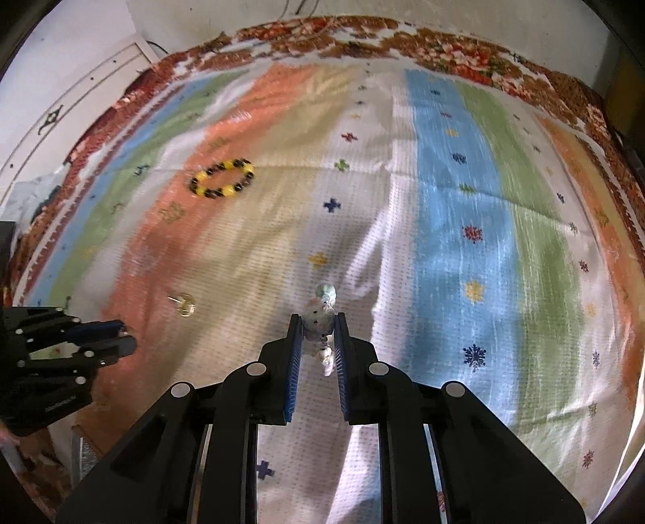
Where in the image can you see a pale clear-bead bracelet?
[321,319]

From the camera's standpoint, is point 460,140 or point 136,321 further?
point 460,140

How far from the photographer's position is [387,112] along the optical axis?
0.309m

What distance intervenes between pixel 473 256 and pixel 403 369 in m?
0.121

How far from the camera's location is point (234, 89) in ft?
1.352

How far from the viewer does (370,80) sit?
375mm

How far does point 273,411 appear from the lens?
60 millimetres

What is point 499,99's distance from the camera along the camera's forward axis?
361mm

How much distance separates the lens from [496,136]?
0.287m

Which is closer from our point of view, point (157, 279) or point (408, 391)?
point (408, 391)

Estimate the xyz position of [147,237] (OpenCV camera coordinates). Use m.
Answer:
(-0.207, -0.032, 0.241)

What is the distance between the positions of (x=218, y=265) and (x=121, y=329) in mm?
113

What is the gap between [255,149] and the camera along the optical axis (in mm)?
292

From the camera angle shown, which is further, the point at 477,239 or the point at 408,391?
the point at 477,239

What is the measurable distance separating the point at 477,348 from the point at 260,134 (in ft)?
1.185

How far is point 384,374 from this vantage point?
0.072 metres

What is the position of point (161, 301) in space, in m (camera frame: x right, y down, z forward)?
(-0.155, 0.036, 0.202)

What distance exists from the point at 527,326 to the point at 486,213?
0.407 feet
